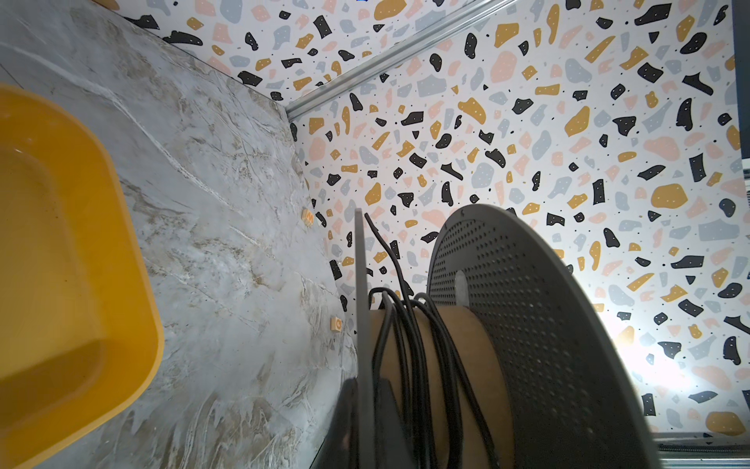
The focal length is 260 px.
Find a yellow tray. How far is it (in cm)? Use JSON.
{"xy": [82, 334], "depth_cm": 24.2}
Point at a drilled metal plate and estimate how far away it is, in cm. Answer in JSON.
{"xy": [579, 425], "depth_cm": 7.6}
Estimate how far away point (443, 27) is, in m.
0.601
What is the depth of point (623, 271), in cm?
63.6
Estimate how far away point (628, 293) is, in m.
0.640
